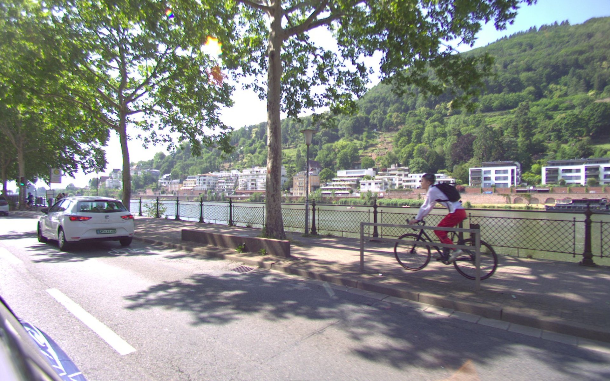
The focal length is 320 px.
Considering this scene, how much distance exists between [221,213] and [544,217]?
1246 centimetres

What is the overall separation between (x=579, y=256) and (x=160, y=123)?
21592mm

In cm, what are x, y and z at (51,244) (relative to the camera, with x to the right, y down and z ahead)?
(-701, 151, 893)

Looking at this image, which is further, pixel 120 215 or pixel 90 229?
pixel 120 215

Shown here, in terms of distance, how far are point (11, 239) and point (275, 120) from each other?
29.6 ft

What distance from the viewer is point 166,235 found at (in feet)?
33.6

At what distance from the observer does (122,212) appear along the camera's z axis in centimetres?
840

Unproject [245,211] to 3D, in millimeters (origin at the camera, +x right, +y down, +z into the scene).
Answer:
(-2448, 989, 14255)

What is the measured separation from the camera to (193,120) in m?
21.9

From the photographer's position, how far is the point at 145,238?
10107 millimetres

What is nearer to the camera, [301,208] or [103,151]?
[301,208]

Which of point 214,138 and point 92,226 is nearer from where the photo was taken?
point 92,226

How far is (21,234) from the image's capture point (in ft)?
37.5

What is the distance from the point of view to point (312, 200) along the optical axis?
38.2ft

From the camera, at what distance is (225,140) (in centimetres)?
2121

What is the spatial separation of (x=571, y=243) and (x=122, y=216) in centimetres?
1063

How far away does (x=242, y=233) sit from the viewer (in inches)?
411

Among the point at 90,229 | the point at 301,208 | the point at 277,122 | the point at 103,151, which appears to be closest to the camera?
the point at 90,229

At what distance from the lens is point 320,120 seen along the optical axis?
14069 millimetres

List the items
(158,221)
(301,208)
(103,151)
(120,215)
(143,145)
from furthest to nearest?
(103,151)
(143,145)
(158,221)
(301,208)
(120,215)

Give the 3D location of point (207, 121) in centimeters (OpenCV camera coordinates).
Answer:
(-624, -444, 2140)

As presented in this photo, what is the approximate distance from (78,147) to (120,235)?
40615 millimetres

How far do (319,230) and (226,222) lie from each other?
548 centimetres
